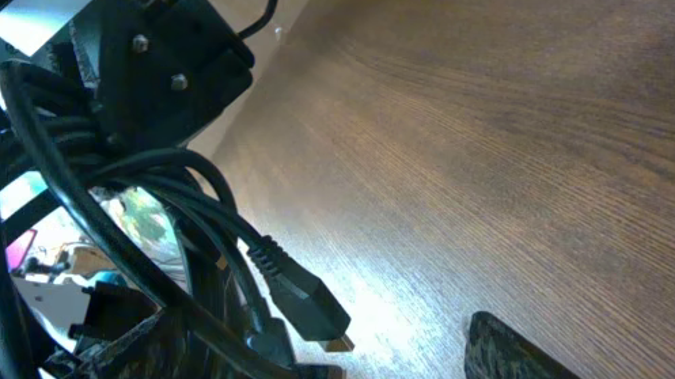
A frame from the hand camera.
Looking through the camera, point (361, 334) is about 13.8 inches away.
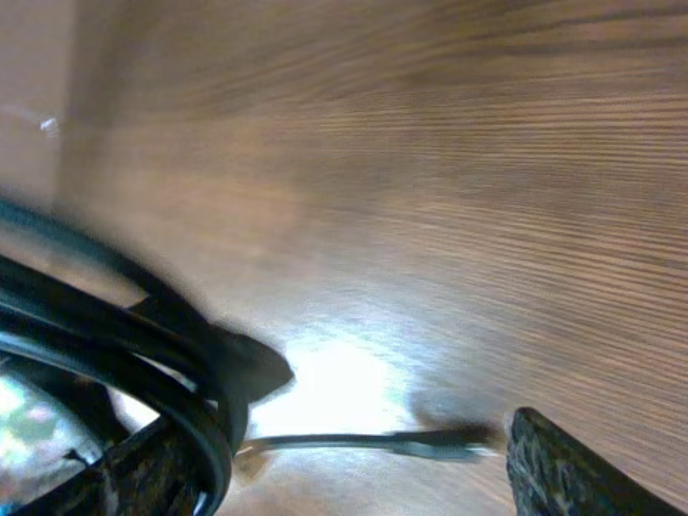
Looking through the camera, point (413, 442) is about 8.3 inches away.
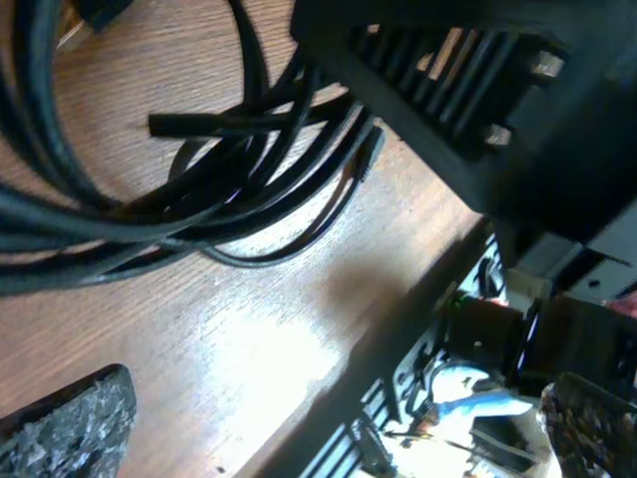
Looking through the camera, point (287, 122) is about 5.4 inches away.
